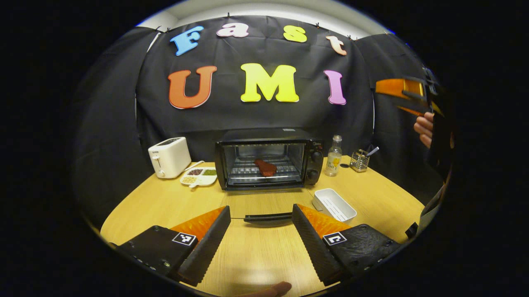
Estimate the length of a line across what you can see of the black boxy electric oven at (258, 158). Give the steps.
Actual size ≈ 33.3 cm
Edge pixels: (214, 160), (323, 156)
Apparent size = √((323 - 214)² + (160 - 156)²) = 109 px
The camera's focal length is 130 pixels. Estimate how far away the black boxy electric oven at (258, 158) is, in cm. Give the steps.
Distance = focal length · actual size / apparent size = 130 · 33.3 / 109 = 39.7 cm
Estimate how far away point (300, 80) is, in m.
0.667
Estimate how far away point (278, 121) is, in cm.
72.6
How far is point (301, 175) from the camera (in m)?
0.426
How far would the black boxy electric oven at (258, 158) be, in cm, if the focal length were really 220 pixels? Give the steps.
Distance = focal length · actual size / apparent size = 220 · 33.3 / 109 = 67.2 cm
